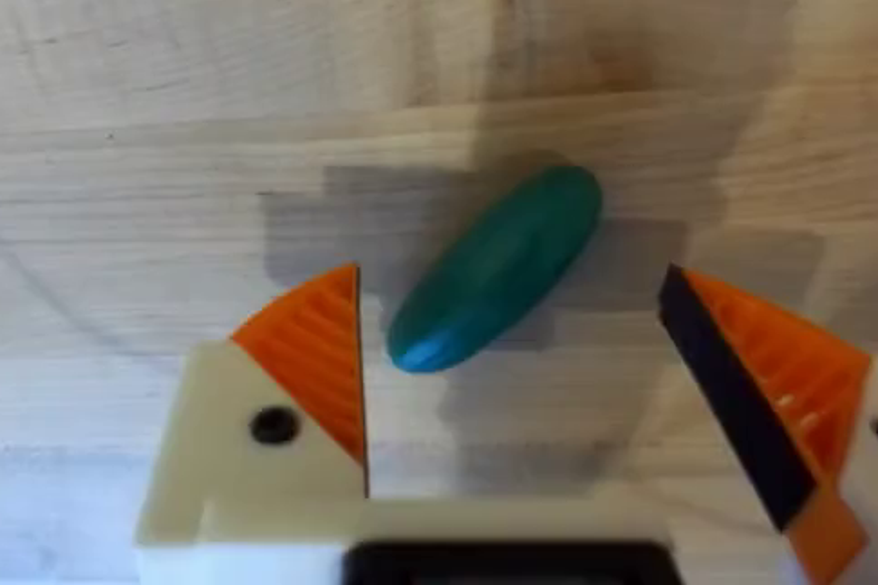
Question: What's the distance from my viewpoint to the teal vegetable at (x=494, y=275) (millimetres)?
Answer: 199 mm

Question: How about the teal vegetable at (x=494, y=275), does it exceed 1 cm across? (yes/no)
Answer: yes

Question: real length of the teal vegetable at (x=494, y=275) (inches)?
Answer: 3.4 in

